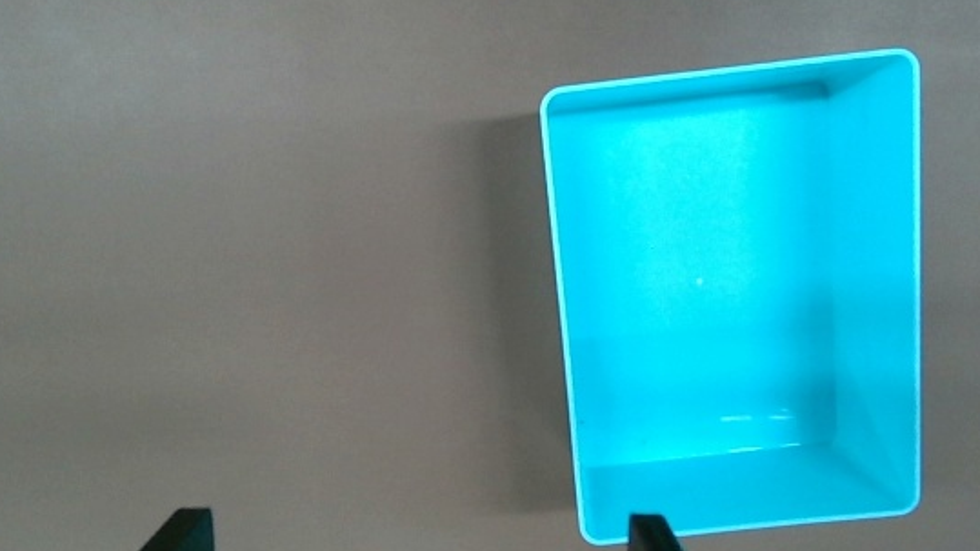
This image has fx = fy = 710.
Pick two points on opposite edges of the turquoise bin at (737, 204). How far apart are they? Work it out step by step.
Real span ≈ 25.1 cm
Edge pixels: (561, 314), (919, 280)
Span in pixels = √((919 - 561)² + (314 - 280)²) = 360 px
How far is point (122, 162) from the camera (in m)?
0.556
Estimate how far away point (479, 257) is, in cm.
56.1
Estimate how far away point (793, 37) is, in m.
0.528
